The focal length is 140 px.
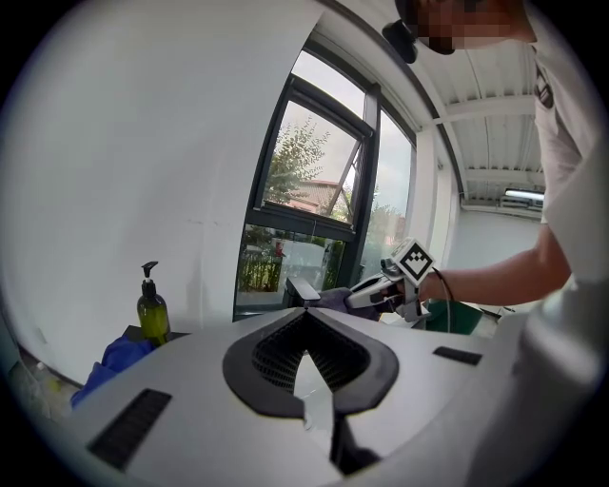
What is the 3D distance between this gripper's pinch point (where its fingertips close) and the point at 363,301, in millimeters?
196

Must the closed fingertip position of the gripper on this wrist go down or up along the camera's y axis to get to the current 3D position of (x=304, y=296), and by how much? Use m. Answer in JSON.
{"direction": "down", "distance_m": 0.053}

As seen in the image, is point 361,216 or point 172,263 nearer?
point 172,263

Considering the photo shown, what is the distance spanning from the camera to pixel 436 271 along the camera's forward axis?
0.232 m

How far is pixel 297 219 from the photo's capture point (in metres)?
0.752

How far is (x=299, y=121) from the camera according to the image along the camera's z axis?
2.427ft

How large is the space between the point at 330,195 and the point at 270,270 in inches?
24.62

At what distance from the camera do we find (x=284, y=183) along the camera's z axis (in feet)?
2.506

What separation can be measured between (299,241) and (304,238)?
0.036m

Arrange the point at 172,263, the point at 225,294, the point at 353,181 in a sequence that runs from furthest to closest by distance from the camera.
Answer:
the point at 353,181, the point at 225,294, the point at 172,263

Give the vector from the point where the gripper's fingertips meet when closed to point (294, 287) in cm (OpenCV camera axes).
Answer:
(-3.0, 4.6, 17.7)

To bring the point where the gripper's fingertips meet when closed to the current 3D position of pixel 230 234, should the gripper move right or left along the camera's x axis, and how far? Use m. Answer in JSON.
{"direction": "left", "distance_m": 0.214}

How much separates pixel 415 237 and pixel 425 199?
421mm

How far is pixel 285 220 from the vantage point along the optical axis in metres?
0.725

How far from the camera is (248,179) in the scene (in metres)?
0.372

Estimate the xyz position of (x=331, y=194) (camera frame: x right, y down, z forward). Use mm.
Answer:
(177, -302, 926)

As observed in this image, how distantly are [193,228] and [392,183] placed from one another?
1673mm

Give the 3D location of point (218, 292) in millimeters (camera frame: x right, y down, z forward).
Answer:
(-255, 156, 371)

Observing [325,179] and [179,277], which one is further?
[325,179]

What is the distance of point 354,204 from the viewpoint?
983 millimetres

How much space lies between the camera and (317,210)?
0.889 m

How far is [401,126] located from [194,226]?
212.2 cm

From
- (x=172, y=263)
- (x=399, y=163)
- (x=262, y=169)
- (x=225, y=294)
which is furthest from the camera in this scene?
(x=399, y=163)

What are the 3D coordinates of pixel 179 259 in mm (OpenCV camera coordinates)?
(-333, 52, 307)

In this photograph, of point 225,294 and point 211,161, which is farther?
point 225,294

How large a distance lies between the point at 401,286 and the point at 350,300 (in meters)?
0.102

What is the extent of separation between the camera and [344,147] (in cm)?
92.8
